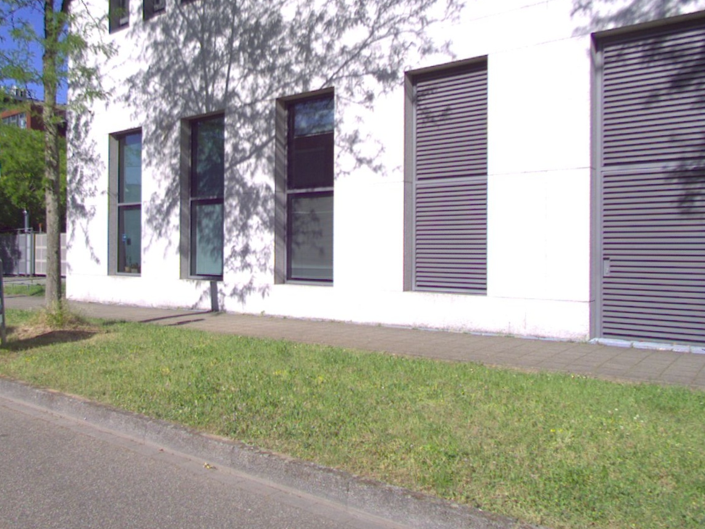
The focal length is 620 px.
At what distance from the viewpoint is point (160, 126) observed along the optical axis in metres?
14.7

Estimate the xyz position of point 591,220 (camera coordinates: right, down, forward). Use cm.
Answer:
(336, -63, 943)

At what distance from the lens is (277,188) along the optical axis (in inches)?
503

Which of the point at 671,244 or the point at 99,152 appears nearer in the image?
the point at 671,244

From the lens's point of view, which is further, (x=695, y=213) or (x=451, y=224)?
(x=451, y=224)

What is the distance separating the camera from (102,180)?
52.5 feet

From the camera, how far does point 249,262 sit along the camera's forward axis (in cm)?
1306

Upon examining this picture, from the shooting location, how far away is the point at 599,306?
31.7 feet

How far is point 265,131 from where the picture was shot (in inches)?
501

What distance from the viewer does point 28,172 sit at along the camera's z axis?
3180cm

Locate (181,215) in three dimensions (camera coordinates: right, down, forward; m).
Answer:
(-4.13, -1.14, 14.37)

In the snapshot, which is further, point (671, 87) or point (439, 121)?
point (439, 121)

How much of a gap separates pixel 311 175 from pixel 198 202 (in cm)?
280

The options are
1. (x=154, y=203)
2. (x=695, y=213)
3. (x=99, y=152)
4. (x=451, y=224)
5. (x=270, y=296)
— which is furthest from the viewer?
(x=99, y=152)

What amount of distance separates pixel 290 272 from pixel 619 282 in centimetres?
626

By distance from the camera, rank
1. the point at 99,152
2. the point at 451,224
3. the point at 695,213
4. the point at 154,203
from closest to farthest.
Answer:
the point at 695,213, the point at 451,224, the point at 154,203, the point at 99,152

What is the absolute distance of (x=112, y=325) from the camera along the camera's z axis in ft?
35.5

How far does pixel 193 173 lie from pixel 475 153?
7.27 m

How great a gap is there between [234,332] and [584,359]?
209 inches

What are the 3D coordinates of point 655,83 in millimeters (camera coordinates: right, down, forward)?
(4147, -2465, 9226)

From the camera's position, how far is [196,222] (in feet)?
48.3

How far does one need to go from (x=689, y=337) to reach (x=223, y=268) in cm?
855

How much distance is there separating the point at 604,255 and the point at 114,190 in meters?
12.2
